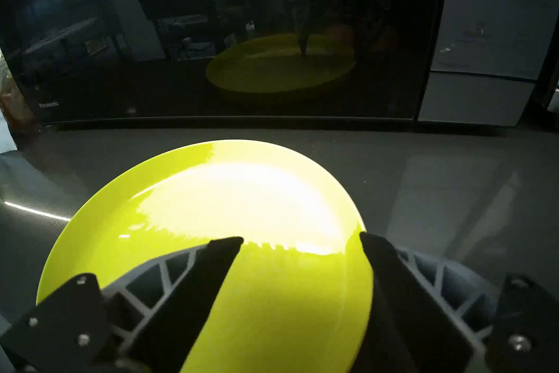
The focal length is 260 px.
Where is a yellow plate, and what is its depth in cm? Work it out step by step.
Pixel: (265, 65)
Opposite edges: (276, 34), (283, 92)
Span in pixels = √((283 - 276)² + (92 - 34)²) = 58 px
Physical span ≈ 4.1 cm
Distance from the camera = focal length × physical span / span in pixels = 260 × 4.1 / 58 = 18.4 cm
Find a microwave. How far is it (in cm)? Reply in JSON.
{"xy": [400, 19], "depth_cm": 15.0}
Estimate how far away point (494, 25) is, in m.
0.139
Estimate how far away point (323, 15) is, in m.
0.155
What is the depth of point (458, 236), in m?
0.142
